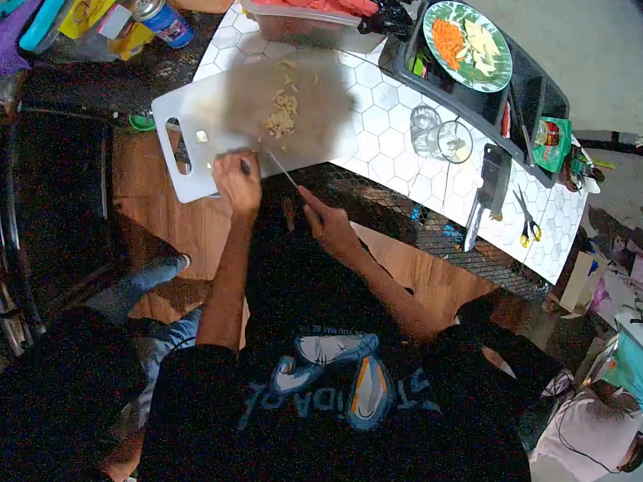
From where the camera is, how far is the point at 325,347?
341 mm

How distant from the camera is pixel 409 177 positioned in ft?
1.865

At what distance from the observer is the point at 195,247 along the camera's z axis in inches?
54.67

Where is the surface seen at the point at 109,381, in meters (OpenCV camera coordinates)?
(-0.711, 0.474, 0.614)

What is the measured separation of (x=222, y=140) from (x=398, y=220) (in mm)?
421

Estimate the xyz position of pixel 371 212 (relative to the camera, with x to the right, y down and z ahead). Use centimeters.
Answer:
(11.2, -6.4, 59.8)

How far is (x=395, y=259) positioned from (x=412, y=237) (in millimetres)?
945

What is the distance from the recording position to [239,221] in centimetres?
46.7

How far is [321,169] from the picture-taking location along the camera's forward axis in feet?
1.825

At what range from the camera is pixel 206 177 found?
51.7 cm

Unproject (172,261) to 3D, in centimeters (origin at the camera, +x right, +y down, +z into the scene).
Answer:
(-77.2, 9.9, 125.6)

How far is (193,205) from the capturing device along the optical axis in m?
1.429

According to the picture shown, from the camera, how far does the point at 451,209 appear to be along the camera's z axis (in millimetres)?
593

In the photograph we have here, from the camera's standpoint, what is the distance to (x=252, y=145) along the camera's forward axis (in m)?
0.511
